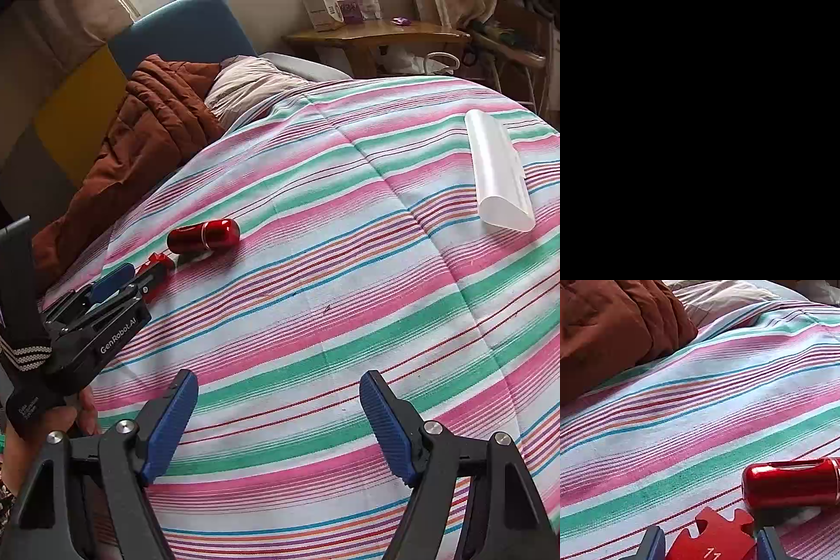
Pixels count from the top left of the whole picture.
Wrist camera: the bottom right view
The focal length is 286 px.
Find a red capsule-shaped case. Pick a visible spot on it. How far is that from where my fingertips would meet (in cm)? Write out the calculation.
Where the fingertips would meet: at (709, 532), depth ≈ 13.1 cm
Red capsule-shaped case: at (805, 481), depth ≈ 13.9 cm
Forward = object depth - fingertip depth = 13.9 - 13.1 = 0.8 cm
Right of the fingertips ≈ 4.8 cm
Down from the fingertips ≈ -2.3 cm
Distance = √(forward² + right² + down²) = √(0.8² + 4.8² + (-2.3)²) = 5.4 cm
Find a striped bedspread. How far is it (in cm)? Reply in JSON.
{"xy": [670, 435], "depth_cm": 18.8}
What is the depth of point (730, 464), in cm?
17.1
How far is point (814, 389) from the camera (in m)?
0.22
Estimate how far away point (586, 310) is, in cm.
22.3
